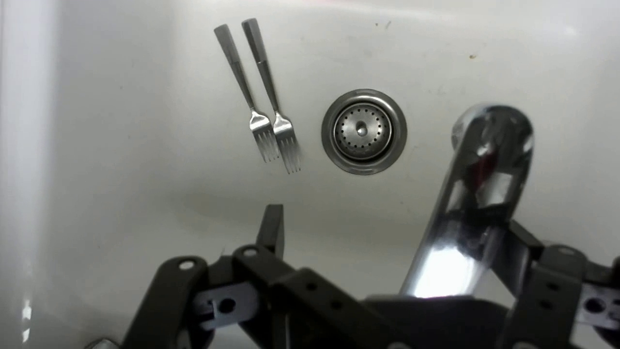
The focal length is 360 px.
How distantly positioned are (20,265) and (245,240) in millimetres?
238

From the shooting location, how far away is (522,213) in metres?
0.457

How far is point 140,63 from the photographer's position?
16.14 inches

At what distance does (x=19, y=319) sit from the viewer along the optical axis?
12.39 inches

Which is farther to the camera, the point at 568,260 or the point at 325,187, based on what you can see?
the point at 325,187

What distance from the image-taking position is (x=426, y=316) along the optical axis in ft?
0.293

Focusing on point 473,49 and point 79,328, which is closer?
point 79,328

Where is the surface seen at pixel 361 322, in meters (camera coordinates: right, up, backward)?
(0.011, -0.032, -0.077)

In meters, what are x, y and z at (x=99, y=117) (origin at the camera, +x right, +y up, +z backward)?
(-0.215, 0.060, -0.359)

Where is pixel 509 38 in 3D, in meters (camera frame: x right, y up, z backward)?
(0.244, 0.171, -0.440)

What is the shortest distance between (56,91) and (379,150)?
0.358m

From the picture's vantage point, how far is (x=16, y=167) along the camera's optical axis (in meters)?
0.302

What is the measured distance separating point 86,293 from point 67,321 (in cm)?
2.7

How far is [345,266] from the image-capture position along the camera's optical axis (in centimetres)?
47.3

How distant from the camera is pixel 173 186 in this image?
0.478 metres

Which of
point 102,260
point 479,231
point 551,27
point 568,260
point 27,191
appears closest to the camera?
point 568,260

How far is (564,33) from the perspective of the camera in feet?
1.409

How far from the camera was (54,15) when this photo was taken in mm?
298

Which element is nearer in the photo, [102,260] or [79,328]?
[79,328]

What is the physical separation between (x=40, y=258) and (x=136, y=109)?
0.182 metres

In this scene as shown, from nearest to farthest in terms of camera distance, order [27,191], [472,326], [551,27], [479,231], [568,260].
[472,326] → [568,260] → [479,231] → [27,191] → [551,27]

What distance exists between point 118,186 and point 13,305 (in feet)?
0.458

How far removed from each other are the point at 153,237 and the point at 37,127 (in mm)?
191
